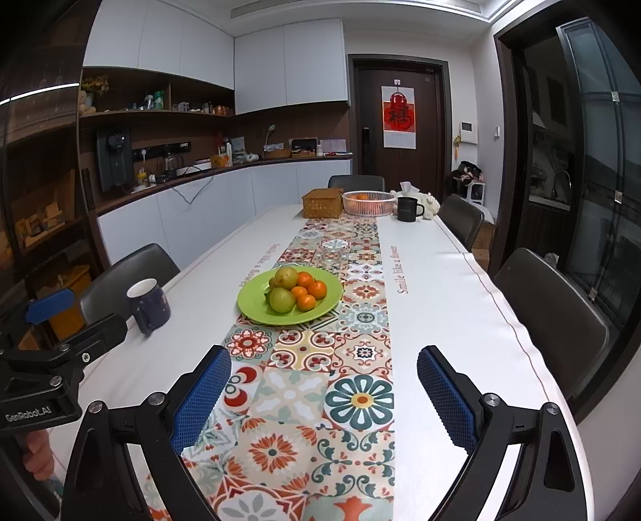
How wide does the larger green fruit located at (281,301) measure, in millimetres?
51 millimetres.
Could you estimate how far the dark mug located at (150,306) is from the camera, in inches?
16.2 inches.
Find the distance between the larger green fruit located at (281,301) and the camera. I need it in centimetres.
45.2 centimetres.
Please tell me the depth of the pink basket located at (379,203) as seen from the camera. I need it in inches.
40.7 inches.
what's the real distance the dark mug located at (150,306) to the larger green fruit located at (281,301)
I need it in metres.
0.279 metres.
